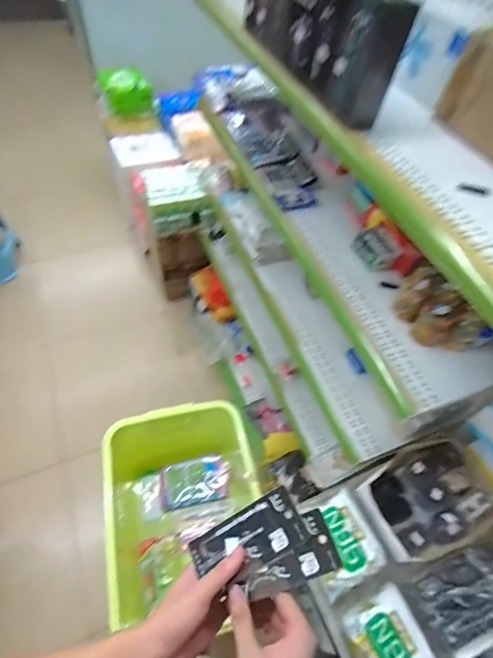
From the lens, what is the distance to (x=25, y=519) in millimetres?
1503

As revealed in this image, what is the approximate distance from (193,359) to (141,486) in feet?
3.215

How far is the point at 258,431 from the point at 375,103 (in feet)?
4.072

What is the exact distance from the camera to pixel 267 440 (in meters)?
1.525

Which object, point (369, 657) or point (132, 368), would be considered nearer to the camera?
point (369, 657)

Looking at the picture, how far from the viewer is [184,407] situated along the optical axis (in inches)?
44.80

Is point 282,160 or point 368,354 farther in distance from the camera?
point 282,160

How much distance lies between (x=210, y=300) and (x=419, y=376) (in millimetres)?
1367

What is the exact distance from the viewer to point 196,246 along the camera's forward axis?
1.823m

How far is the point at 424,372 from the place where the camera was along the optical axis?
71.7 centimetres

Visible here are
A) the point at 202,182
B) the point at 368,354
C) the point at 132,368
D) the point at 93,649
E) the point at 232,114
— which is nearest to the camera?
the point at 93,649

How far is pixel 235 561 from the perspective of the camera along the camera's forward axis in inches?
16.70

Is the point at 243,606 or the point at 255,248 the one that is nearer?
the point at 243,606

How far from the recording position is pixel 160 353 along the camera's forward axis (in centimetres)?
226.8

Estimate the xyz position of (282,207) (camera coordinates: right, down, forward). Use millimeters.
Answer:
(94, -311, 972)

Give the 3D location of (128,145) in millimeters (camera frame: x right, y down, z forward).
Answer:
(-767, -1189, 2456)

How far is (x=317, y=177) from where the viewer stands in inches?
41.45

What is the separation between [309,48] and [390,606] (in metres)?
1.024

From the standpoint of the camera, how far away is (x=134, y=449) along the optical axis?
122.4 centimetres

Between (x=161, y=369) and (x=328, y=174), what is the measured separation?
1527mm

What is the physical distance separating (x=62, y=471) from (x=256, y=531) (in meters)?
1.467

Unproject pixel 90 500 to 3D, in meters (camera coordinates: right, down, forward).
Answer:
(-0.665, 0.729, 1.613)

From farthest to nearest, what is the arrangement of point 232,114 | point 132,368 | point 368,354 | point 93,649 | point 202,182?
point 132,368
point 202,182
point 232,114
point 368,354
point 93,649
